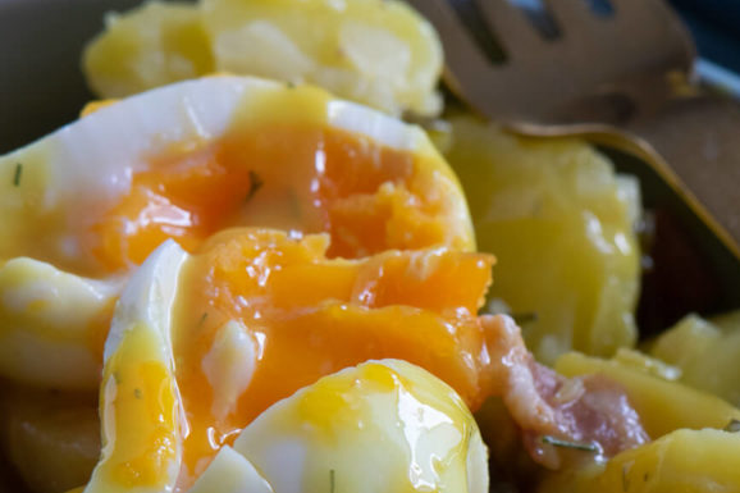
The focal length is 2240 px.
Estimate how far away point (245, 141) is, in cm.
19.6
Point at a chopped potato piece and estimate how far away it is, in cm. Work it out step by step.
Position in the image: (274, 37)
Edges: (99, 35), (439, 45)
Size in pixels = √((439 - 99)² + (45 - 35)²) = 340 px
Physical size ≈ 3.3 cm
Depth = focal length × physical size / size in pixels = 2240 × 3.3 / 340 = 21.7 cm
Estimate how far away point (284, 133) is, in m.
0.197
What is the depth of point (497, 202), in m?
0.213
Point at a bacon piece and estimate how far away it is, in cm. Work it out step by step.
Position in the image: (555, 398)
Edges: (480, 322), (639, 446)
Size in pixels = √((639 - 480)² + (446 - 322)²) = 202 px
Physical size ≈ 1.7 cm
Depth = focal length × physical size / size in pixels = 2240 × 1.7 / 202 = 18.9 cm
